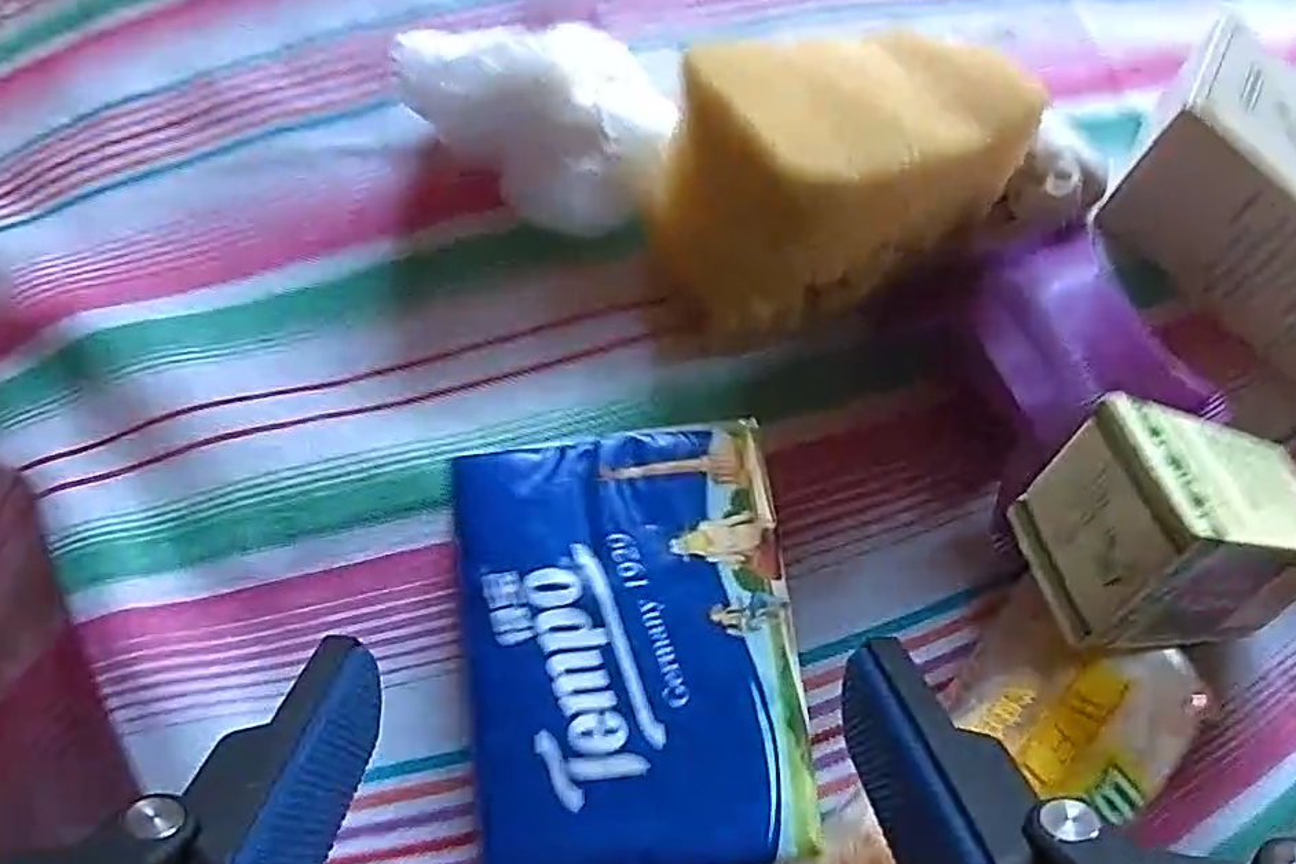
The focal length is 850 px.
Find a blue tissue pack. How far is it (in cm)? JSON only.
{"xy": [623, 593], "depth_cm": 13.3}
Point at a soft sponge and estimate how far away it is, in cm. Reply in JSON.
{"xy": [822, 165], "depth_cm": 12.1}
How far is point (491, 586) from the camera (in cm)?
13.8
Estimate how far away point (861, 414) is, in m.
0.169
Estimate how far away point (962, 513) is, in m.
0.162
